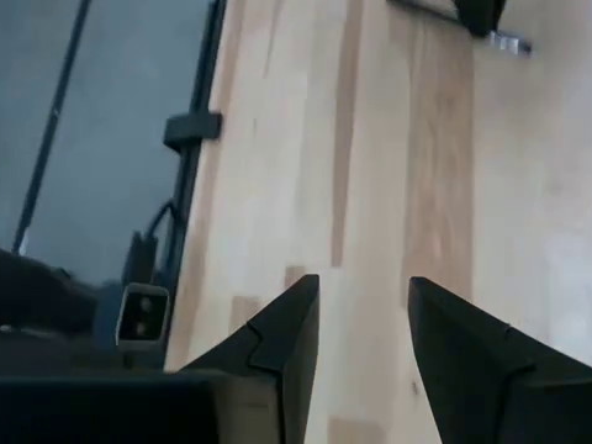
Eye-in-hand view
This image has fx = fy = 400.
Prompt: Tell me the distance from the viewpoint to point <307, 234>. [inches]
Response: approximately 12.1 inches

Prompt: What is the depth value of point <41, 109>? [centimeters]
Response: approximately 182.3 centimeters

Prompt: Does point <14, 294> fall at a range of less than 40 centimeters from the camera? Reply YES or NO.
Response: NO

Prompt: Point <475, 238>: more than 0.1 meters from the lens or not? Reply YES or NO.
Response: YES

